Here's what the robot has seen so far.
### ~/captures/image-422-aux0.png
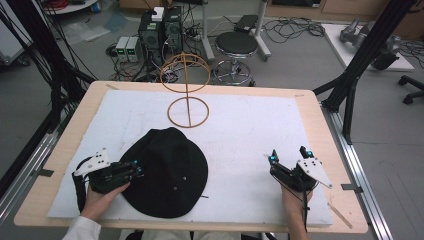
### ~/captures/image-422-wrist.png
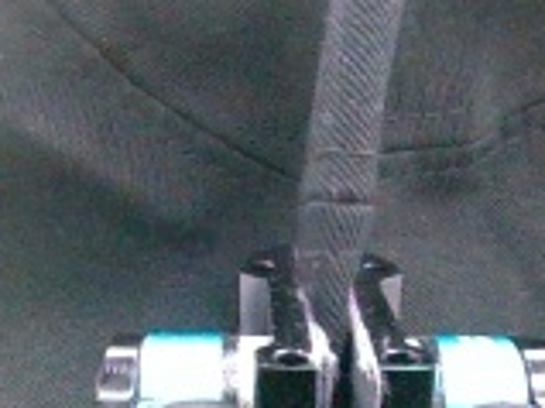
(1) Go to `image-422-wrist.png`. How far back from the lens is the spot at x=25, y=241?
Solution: 0.146 m
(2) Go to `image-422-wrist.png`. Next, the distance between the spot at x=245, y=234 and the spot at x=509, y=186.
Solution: 0.057 m
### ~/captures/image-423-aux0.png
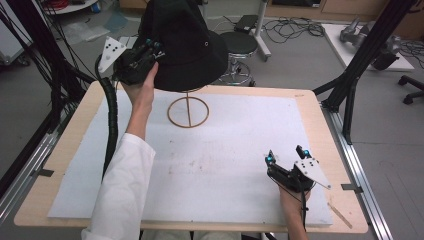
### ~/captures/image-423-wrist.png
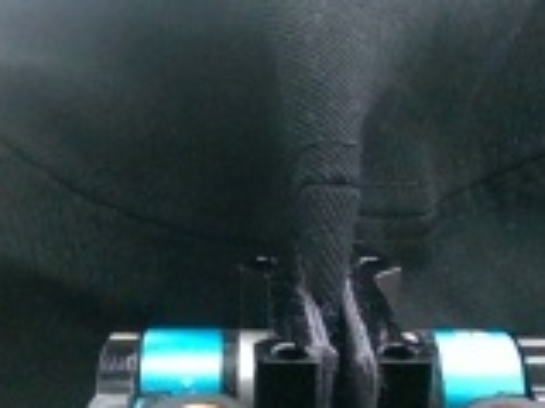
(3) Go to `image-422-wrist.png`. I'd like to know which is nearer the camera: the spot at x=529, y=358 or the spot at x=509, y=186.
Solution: The spot at x=529, y=358
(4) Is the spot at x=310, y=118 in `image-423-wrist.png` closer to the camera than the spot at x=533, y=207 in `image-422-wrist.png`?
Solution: Yes
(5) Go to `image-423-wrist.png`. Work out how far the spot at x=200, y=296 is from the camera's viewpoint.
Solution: 0.131 m
